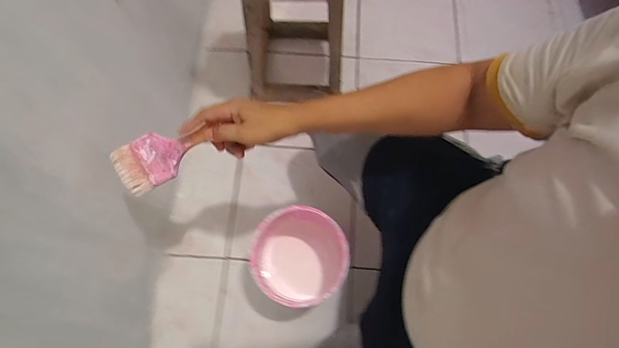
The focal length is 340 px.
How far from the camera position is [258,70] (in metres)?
0.850

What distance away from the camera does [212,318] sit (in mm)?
800

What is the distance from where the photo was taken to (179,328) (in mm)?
790

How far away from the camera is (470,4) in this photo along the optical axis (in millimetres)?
1133

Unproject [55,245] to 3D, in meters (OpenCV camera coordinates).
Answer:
(-0.345, 0.097, 0.463)

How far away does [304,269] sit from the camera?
0.828 m

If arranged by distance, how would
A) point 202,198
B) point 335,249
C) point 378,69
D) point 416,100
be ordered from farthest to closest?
point 378,69 > point 202,198 > point 335,249 > point 416,100

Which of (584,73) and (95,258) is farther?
(95,258)

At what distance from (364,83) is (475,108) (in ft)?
2.122

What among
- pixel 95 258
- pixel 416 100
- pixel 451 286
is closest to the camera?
pixel 451 286

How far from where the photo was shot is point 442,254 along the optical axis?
1.297 feet

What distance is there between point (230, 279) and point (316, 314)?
0.221 metres

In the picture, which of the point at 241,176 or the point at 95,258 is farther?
the point at 241,176

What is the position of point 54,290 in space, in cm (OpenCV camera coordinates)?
(-34.0, 15.6, 45.5)

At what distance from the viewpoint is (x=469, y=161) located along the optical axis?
0.553 m

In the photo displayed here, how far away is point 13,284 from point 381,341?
51.7cm

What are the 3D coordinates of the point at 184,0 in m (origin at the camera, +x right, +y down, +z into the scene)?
(-0.347, -0.485, 0.951)

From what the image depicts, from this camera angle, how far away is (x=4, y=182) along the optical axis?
0.391 m

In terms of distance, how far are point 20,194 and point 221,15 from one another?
0.814 meters

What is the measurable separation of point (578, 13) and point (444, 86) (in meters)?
1.057

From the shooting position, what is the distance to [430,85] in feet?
1.389

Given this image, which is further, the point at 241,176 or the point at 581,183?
the point at 241,176

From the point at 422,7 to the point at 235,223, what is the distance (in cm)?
86.5
